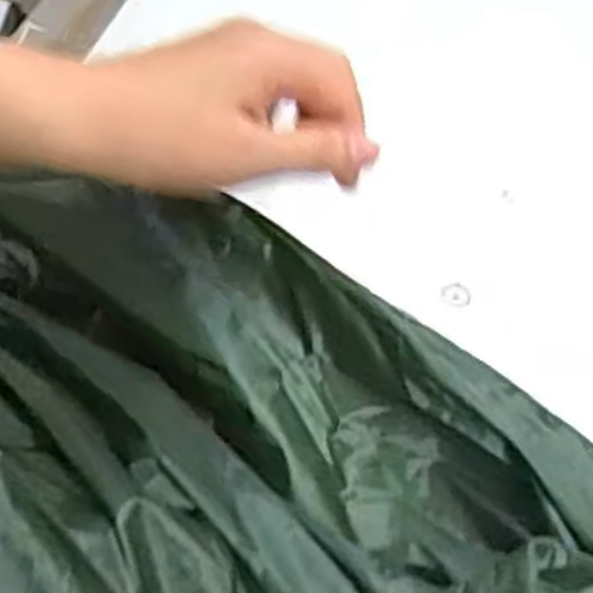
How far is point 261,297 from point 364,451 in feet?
0.255

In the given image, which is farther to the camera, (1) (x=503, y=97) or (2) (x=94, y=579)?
(1) (x=503, y=97)

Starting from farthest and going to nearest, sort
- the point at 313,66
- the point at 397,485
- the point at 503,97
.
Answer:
the point at 503,97
the point at 397,485
the point at 313,66

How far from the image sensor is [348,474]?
0.432 meters

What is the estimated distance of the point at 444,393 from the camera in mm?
421

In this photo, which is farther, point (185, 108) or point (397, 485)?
point (397, 485)

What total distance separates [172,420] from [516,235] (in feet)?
1.722

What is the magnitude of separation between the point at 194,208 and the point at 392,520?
0.153 meters

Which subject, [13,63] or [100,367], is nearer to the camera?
[13,63]

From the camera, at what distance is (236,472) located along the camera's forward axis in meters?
0.394

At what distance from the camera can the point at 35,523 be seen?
362mm

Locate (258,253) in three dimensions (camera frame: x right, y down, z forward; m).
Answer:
(-0.016, -0.019, 0.448)

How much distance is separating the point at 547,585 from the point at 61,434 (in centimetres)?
18.2

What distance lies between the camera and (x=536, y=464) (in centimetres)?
40.8

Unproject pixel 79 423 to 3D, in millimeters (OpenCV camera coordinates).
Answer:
(-81, 47, 399)

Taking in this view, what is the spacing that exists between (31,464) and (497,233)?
55.9 cm

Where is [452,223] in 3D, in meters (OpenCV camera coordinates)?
(0.130, -0.061, 0.862)

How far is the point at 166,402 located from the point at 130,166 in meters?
0.098

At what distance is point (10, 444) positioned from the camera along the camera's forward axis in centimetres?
38.6

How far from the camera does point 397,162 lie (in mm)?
841

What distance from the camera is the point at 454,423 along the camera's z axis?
428mm

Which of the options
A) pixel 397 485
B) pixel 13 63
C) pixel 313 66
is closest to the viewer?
pixel 13 63

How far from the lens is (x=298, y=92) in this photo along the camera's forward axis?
1.260ft
